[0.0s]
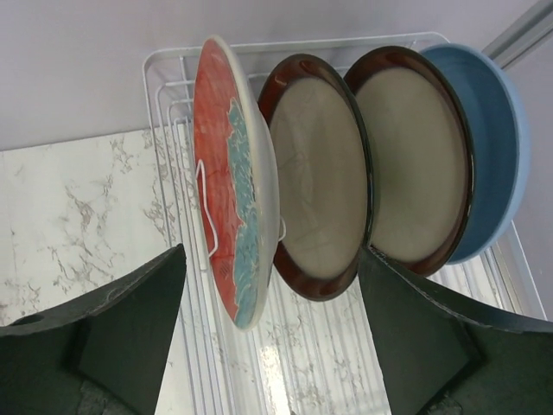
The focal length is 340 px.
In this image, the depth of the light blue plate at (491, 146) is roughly 24 centimeters.
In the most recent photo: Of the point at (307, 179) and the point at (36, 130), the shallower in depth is the point at (307, 179).
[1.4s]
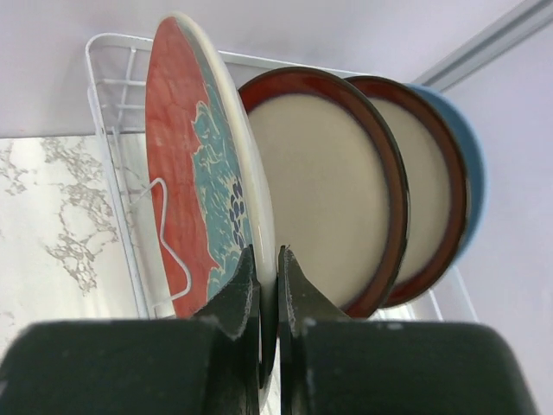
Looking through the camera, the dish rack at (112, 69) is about 24 centimeters away.
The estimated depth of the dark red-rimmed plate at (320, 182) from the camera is 24 centimeters.
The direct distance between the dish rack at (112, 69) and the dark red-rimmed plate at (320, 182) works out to 17 centimeters.
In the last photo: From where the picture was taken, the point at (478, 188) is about 26 centimeters away.
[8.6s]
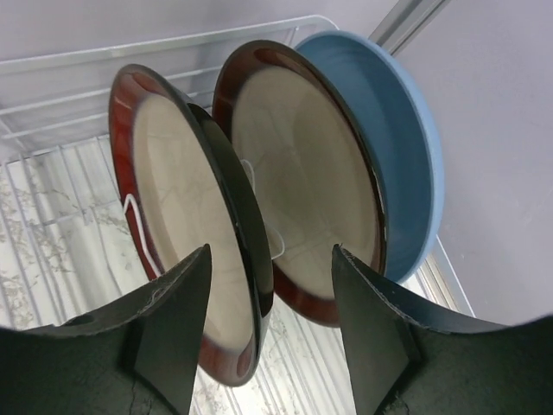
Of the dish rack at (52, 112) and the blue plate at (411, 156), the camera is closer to the blue plate.
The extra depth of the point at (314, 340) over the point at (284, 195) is 10 centimeters.
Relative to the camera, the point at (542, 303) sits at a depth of 35 centimeters.
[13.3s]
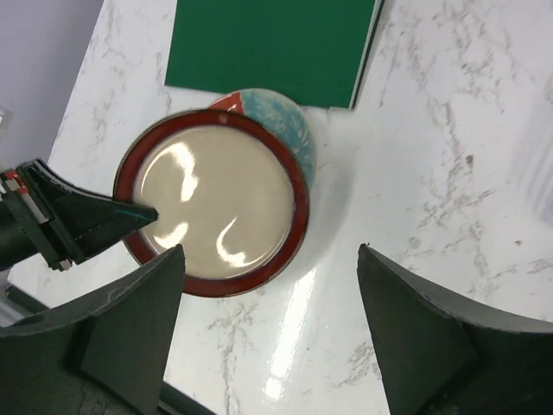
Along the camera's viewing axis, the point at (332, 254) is 41 centimeters out.
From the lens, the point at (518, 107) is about 35 centimeters away.
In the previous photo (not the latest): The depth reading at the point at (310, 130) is 20 centimeters.
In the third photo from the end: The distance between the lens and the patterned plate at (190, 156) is 21 centimeters.
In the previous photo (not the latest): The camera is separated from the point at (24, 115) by 25 centimeters.
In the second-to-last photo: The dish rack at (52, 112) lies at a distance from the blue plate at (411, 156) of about 26 centimeters.
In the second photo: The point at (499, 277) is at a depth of 43 centimeters.
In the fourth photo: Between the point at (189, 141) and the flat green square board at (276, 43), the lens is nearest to the point at (189, 141).
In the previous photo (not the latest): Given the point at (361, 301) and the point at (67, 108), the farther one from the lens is the point at (67, 108).
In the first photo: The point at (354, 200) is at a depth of 23 centimeters.
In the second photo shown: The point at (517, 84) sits 38 centimeters from the camera.
